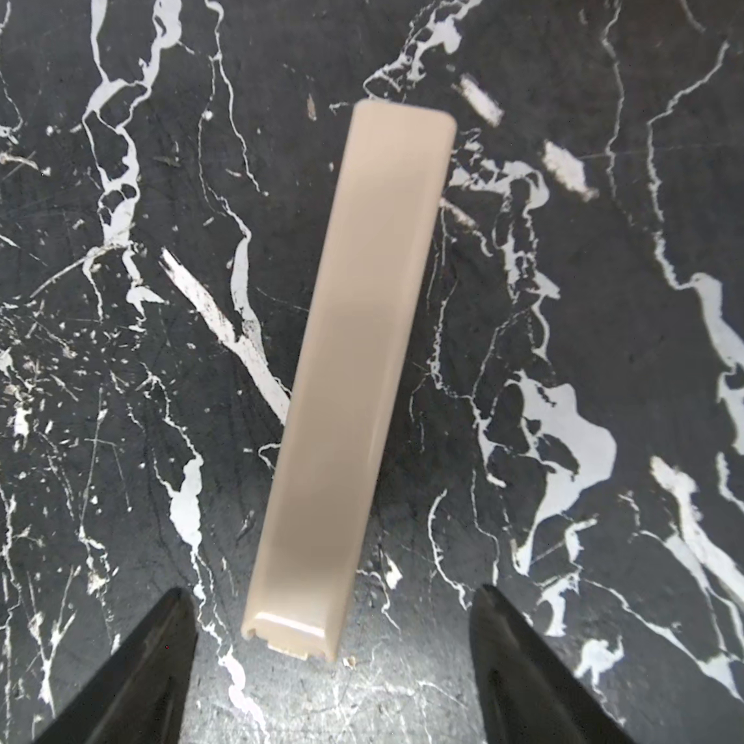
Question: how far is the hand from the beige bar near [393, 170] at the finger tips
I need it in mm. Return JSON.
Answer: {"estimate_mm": 97}

